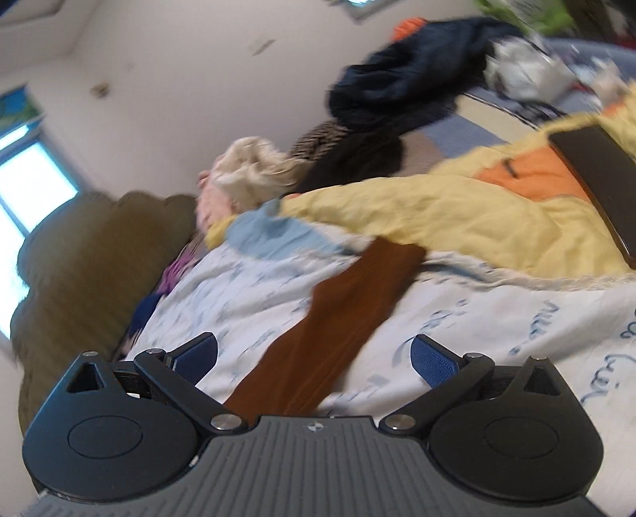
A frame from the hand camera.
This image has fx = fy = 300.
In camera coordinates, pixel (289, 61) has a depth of 158.4 centimeters.
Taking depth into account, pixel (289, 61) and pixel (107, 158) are 139.9 centimeters apart.
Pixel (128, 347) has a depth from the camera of 103.0 centimeters.
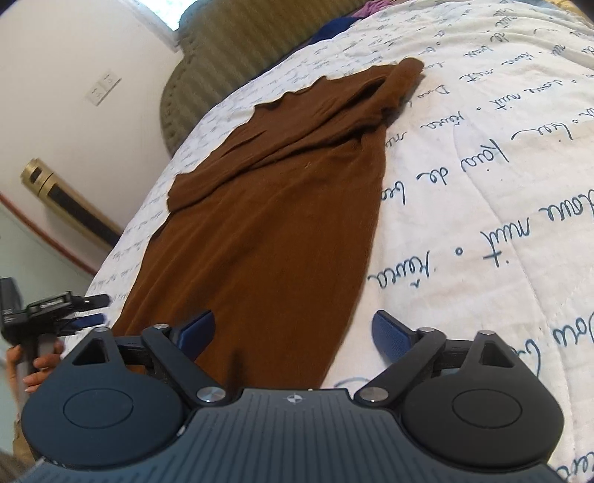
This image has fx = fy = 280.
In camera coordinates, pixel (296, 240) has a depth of 21.6 centimeters.
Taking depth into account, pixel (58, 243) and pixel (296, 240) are 147.5 centimeters apart.
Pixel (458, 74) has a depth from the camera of 22.4 centimeters.
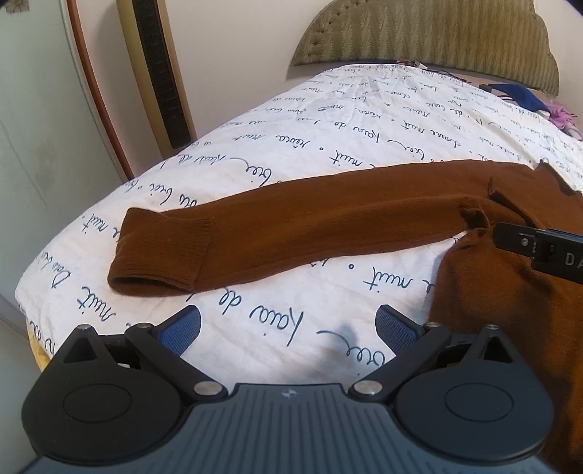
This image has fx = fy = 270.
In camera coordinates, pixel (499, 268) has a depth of 19.0 centimeters.
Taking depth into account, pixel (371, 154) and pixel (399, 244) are 13.5 centimeters apart.
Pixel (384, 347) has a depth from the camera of 16.5 centimeters.
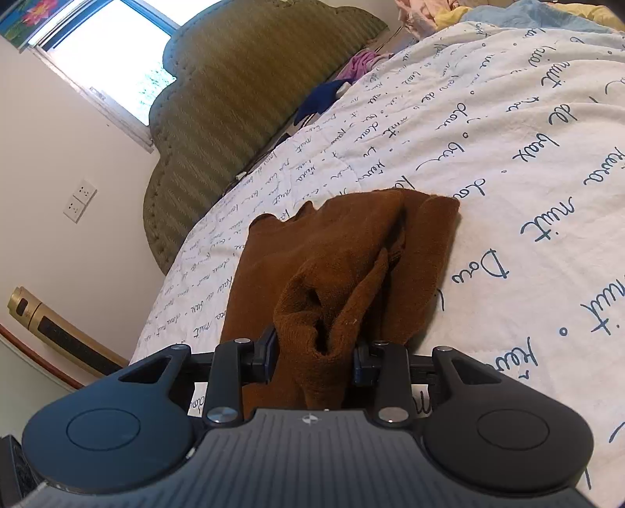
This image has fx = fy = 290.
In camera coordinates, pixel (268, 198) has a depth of 53.3 centimeters.
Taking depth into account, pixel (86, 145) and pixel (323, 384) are 139.6 centimeters apart.
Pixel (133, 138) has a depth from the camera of 104.0 centimeters.
